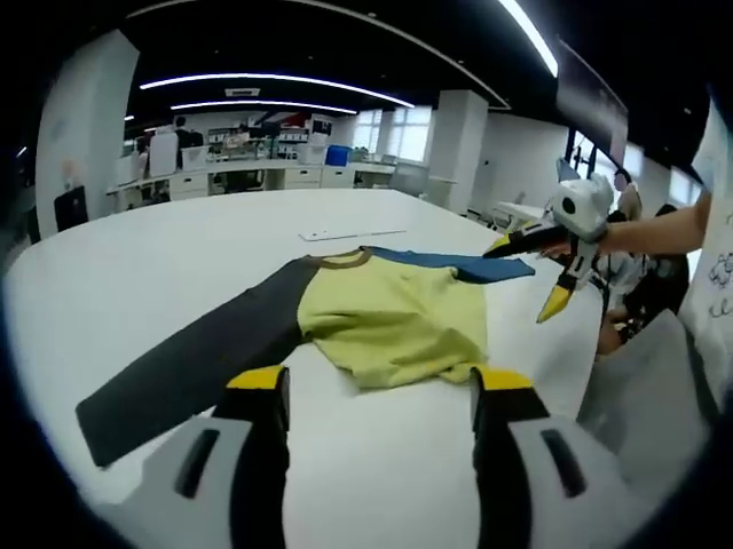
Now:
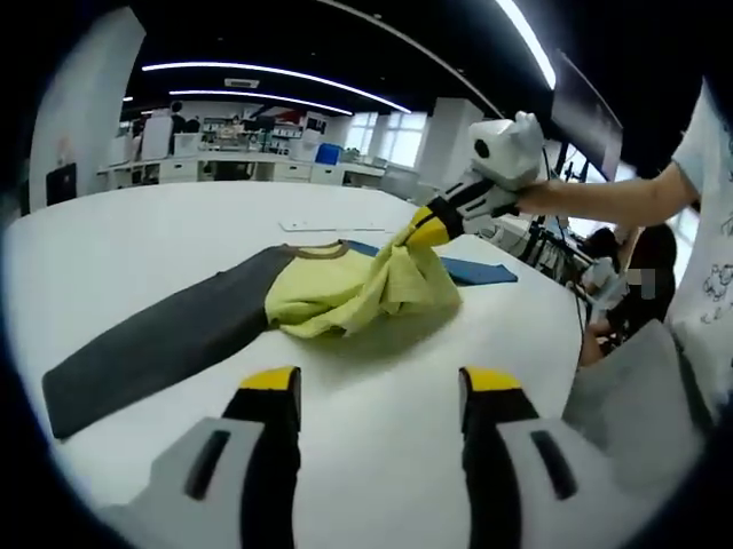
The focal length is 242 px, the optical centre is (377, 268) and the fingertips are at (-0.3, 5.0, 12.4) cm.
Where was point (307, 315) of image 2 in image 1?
[338, 326]
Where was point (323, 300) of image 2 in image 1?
[352, 311]
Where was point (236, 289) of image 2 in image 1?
[267, 305]
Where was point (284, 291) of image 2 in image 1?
[313, 303]
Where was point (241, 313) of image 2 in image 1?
[275, 328]
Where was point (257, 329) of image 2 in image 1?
[292, 344]
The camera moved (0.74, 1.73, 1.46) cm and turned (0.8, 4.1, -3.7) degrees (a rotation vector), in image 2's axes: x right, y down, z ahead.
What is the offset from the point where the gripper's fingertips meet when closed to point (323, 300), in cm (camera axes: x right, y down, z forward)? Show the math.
Match in image 1: (352, 311)
Lens distortion: small
Without the rotation = (352, 311) rotated by (-0.8, -4.1, 3.7) degrees = (331, 313)
Disparity in y = 313 - 300 = 13 px
Pixels from centre = 313 - 268 = 45 px
Depth = (focal length · move down - pixels from centre · move ahead) / disparity = (242 · 1.73 - 45 · 1.46) / 13 = (418.66 - 65.7) / 13 = 352.96 / 13 = 27.2 cm
Right of the camera ≈ -6.2 cm
Down from the camera ≈ 3.8 cm
From the fingertips = (right, down, depth) - fingertips = (-6.2, 3.8, 27.2) - (-0.3, 5.0, 12.4) = (-5.9, -1.2, 14.8) cm
Between the fingers? no
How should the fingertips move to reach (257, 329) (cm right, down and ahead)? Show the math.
Match in image 1: (292, 344)
Lens distortion: too large to triangulate
Depth by eye ≈ 23.0 cm
Right of the camera ≈ -12.9 cm
Down from the camera ≈ 6.6 cm
From the fingertips = (right, down, depth) - fingertips = (-12.9, 6.6, 23.0) - (-0.3, 5.0, 12.4) = (-12.6, 1.6, 10.6) cm
Between the fingers? no
